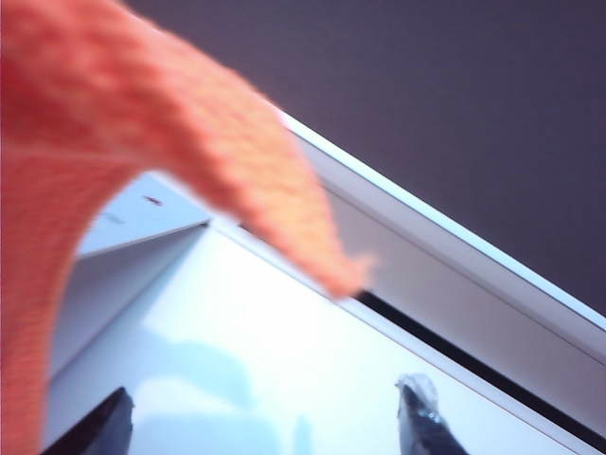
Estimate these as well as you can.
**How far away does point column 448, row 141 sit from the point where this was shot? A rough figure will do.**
36 centimetres or so.

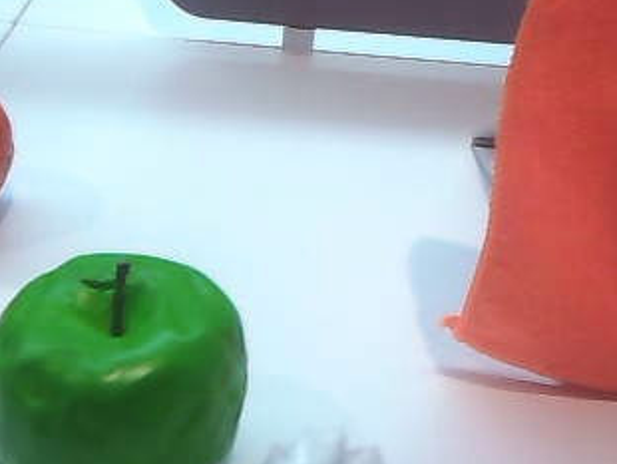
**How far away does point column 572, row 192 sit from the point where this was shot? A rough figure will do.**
32 centimetres or so.

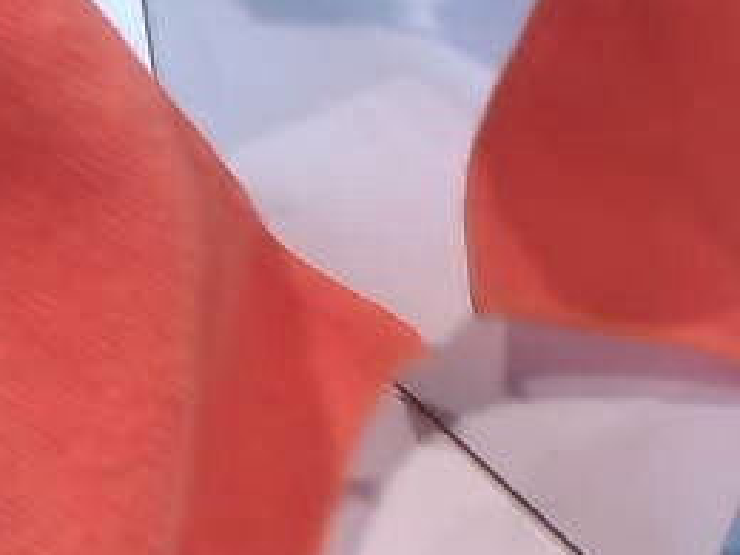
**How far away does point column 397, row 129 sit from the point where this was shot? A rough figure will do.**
39 centimetres or so.

